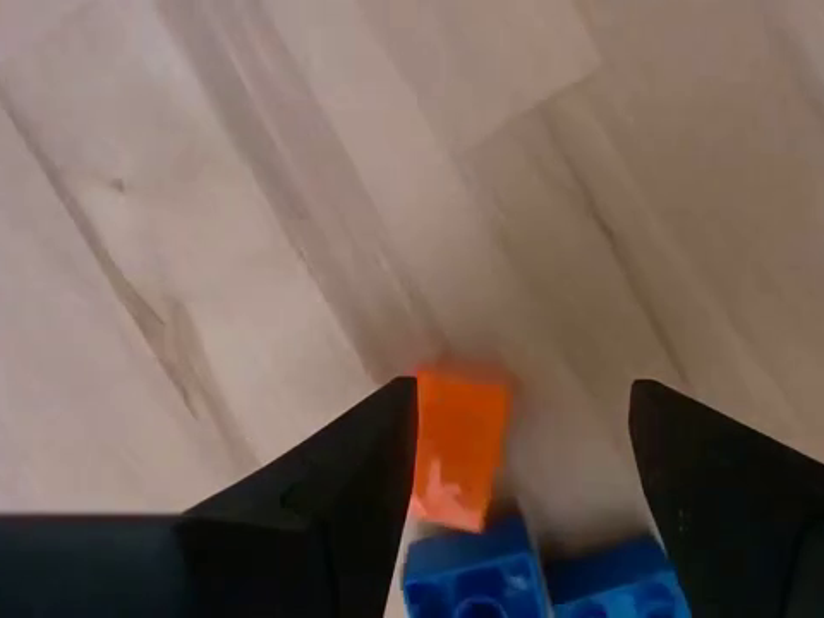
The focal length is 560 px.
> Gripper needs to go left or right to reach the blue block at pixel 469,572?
left
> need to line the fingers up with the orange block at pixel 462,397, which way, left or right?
left
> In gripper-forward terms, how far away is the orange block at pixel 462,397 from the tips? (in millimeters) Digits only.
20
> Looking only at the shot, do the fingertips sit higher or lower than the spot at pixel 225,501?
higher
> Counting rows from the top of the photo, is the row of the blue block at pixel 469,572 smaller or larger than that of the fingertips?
larger
